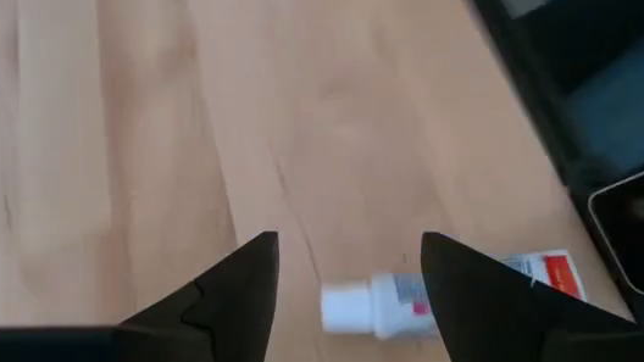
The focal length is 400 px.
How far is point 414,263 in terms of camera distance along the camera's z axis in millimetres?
168

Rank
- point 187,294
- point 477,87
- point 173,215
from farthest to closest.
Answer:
point 477,87
point 173,215
point 187,294

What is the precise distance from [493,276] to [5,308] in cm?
18.5

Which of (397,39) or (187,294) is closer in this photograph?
(187,294)

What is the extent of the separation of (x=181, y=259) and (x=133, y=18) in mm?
132

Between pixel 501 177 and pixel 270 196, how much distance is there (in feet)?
0.35

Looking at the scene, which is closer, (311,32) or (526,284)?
(526,284)

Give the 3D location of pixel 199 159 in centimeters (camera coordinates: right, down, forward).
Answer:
(-5.7, -1.0, 18.2)

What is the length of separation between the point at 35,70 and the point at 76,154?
0.180ft

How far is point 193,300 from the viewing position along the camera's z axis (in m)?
0.07

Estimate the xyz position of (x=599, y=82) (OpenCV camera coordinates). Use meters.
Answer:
(0.140, -0.050, 0.199)

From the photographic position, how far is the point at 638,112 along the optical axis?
0.634 feet

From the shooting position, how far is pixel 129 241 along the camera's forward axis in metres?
0.17

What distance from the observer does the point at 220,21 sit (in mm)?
208

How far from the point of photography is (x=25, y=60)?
197 millimetres

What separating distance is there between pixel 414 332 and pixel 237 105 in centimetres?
12.8

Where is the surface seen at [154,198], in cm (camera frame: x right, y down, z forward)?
(-7.5, 0.8, 17.5)

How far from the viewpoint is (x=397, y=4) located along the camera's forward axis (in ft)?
0.70

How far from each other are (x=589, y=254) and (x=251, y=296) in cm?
15.9

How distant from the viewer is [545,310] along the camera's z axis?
0.206 ft

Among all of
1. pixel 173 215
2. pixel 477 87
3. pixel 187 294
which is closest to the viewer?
pixel 187 294

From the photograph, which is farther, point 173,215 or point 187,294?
point 173,215

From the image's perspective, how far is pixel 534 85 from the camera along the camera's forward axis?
198 millimetres
